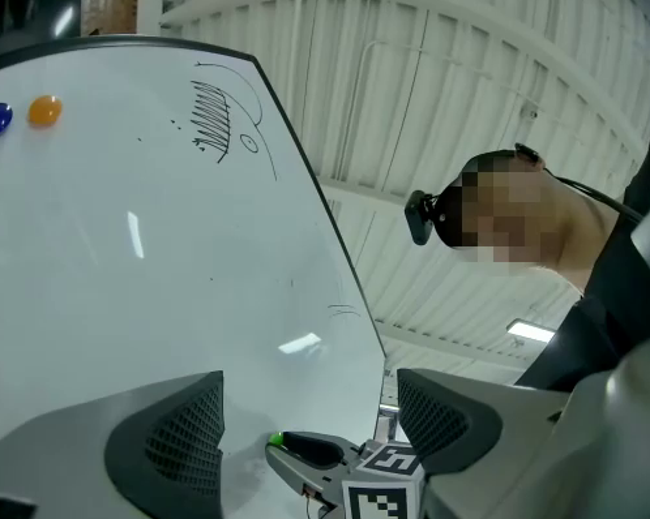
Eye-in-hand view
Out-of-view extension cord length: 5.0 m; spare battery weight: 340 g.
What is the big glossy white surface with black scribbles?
It is a whiteboard.
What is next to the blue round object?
An orange round object is next to the blue one.
What's the depth of the spot at (277, 440) in this frame in inches? Digits only.
7.7
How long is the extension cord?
The extension cord is 5.0 m long.
If you measured from the camera, how much farther would the surface at (328, 257) be than the surface at (320, 369) in inches? Digits only.
4.5
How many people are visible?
There is one person visible.
Find the real distance, not the image one, between the spot at (277, 440) and the surface at (471, 145). (in inches) Digits only.
71.7
